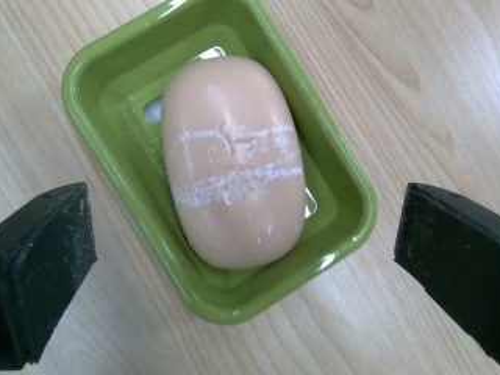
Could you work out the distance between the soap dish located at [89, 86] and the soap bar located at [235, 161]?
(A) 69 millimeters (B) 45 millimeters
(A) 69 millimeters

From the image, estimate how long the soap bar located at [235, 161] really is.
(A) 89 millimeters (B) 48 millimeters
(A) 89 millimeters

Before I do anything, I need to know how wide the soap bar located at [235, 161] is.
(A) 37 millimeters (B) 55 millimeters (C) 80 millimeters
(B) 55 millimeters

